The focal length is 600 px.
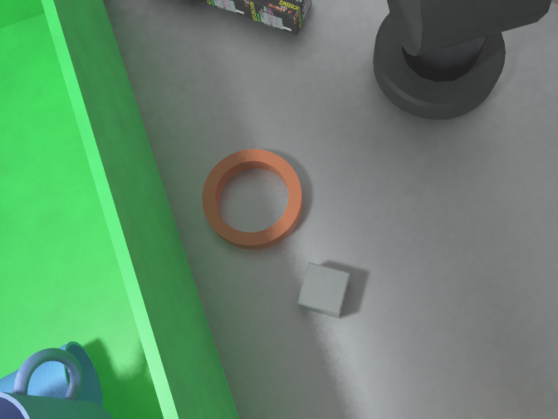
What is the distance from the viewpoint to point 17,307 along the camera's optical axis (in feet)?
2.066

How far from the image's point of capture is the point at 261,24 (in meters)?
0.696

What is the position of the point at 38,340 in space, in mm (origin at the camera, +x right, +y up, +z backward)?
(-242, -132, -619)

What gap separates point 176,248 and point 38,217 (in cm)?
17.0

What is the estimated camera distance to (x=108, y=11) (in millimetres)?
717

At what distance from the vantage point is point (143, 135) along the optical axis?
645 mm

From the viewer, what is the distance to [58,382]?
0.531m

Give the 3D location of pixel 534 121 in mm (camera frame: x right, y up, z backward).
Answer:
(274, 94, -638)

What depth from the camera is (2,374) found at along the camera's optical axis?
0.613 meters

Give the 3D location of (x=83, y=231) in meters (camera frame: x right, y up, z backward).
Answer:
(-0.206, -0.023, -0.645)

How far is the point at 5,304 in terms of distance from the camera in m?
0.631

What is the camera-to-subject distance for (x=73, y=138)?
674 millimetres

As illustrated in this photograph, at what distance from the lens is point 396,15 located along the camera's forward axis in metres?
0.552

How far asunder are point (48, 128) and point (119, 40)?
0.425 feet

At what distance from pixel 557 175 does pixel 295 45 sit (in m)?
0.319

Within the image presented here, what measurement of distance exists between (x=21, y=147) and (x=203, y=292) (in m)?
0.262

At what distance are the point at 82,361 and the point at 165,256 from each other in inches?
6.29

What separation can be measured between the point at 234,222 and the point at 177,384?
0.254 metres
